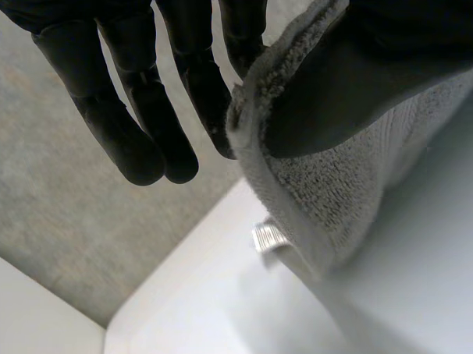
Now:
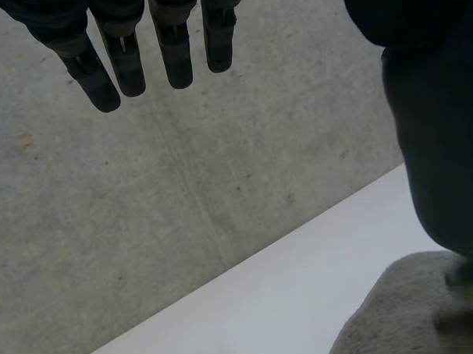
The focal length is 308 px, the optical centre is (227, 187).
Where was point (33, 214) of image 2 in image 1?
[92, 138]
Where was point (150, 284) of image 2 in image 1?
[213, 170]
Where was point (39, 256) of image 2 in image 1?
[112, 172]
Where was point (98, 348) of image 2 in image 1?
[189, 232]
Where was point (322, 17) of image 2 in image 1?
out of view
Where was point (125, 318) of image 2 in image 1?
[202, 204]
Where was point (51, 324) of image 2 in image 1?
[145, 224]
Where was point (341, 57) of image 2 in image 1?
out of view
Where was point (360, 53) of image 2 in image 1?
out of view
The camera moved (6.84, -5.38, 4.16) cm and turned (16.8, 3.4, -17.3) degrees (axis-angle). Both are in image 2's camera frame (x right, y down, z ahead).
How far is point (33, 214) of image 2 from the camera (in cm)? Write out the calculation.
Same point in image 1: (92, 138)
Lens distortion: small
Corrected for the turn = (92, 138) rotated by (-16.8, -3.4, 17.3) degrees = (81, 186)
Disparity in x = 81 - 33 = 48 px
Pixels from centre = 81 - 227 = -146 px
Depth = (focal length · move right - pixels from centre · move ahead) / disparity = (308 · 6.84 - (-146) · 4.16) / 48 = (2106.72 - (-607.36)) / 48 = 2714.08 / 48 = 56.5 cm
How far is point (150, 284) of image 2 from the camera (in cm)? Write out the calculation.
Same point in image 1: (213, 170)
Lens distortion: small
Corrected for the turn = (213, 170) rotated by (-16.8, -3.4, 17.3) degrees = (186, 254)
Disparity in x = 186 - 150 = 36 px
Pixels from centre = 186 - 227 = -41 px
Depth = (focal length · move right - pixels from centre · move ahead) / disparity = (308 · 6.84 - (-41) · 4.16) / 36 = (2106.72 - (-170.56)) / 36 = 2277.28 / 36 = 63.3 cm
